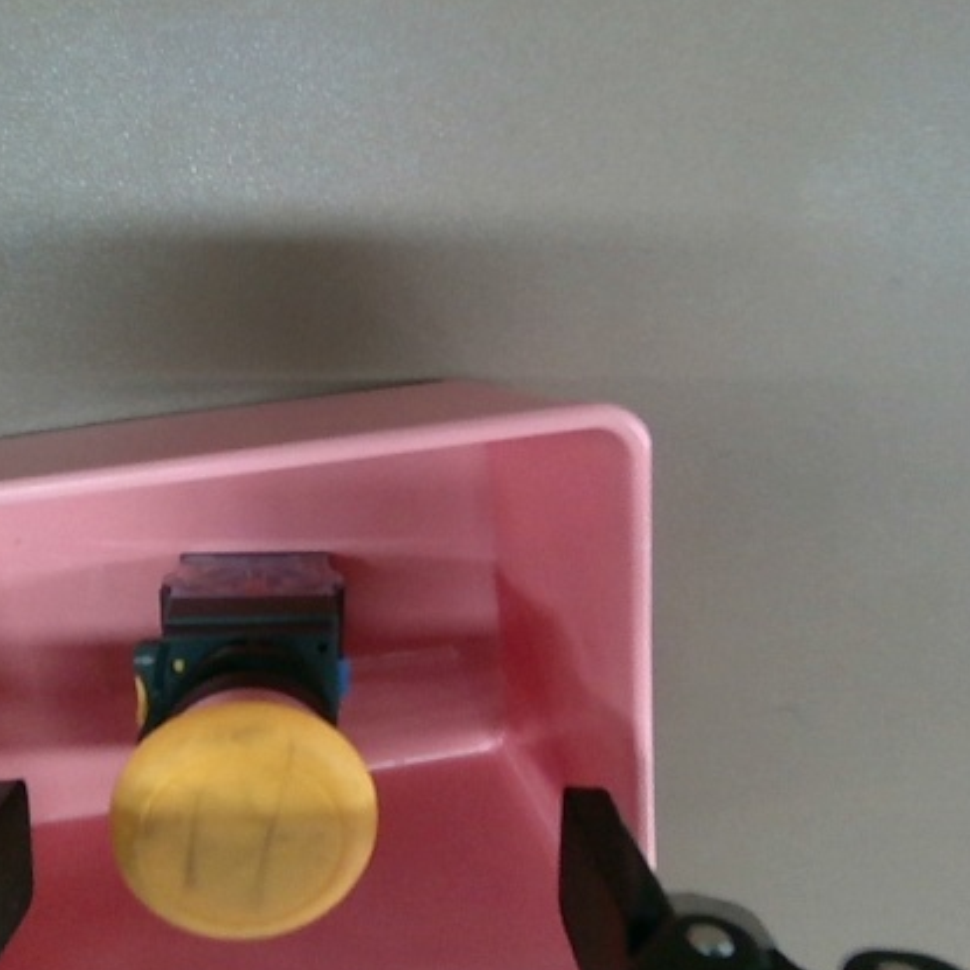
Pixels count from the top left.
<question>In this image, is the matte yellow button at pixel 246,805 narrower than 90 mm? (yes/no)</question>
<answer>yes</answer>
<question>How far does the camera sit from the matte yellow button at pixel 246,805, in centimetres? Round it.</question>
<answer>13</answer>
